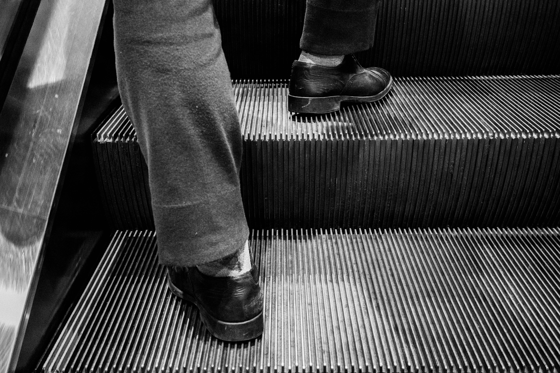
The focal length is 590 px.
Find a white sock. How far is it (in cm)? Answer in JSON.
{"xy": [229, 264], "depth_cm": 126.8}
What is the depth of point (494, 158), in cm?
149.9
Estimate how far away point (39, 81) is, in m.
1.360
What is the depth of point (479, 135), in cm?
149.4
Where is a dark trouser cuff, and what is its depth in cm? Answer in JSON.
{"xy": [200, 230], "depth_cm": 112.1}
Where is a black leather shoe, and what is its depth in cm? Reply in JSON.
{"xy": [335, 85], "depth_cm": 163.7}
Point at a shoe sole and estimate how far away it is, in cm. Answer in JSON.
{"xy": [330, 101], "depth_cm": 164.2}
